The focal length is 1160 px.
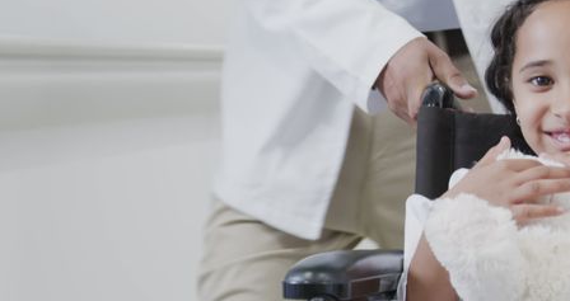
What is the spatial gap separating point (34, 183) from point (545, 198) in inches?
47.8

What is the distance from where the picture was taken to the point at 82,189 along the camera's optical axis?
7.45 feet

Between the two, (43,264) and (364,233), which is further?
(43,264)

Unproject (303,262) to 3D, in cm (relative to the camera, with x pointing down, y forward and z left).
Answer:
(10, 107, -2)

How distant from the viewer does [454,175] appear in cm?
131

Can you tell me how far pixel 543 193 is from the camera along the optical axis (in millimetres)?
1099

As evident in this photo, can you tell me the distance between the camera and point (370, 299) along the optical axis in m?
1.10

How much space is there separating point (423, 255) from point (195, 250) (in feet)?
5.82

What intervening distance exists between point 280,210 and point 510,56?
38 cm

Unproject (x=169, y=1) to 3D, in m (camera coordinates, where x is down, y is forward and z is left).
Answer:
(-0.34, 2.68, 0.26)

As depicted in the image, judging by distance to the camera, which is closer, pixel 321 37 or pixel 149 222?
pixel 321 37

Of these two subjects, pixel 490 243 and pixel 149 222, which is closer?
pixel 490 243

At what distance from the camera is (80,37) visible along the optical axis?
7.38 ft

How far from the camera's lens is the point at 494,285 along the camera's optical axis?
1.05 metres

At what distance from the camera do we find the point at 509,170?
111 centimetres

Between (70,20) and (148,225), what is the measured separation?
0.55 meters

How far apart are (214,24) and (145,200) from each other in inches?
23.6

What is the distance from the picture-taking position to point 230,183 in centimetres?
160

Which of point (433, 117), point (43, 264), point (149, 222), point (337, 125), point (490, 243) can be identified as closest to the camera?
point (490, 243)

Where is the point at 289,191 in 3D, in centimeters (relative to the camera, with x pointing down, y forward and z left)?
(5, 156, -1)

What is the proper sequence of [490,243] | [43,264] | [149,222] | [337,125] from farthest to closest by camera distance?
[149,222], [43,264], [337,125], [490,243]

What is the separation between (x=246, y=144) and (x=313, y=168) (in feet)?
0.35

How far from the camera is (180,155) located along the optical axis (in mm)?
2747
